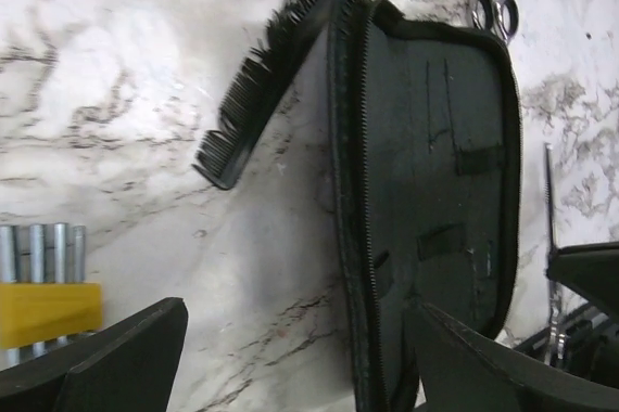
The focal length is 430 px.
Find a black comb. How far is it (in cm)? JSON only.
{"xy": [262, 93], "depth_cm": 19.5}
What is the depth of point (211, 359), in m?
0.20
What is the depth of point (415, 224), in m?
0.26
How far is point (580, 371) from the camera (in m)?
0.43
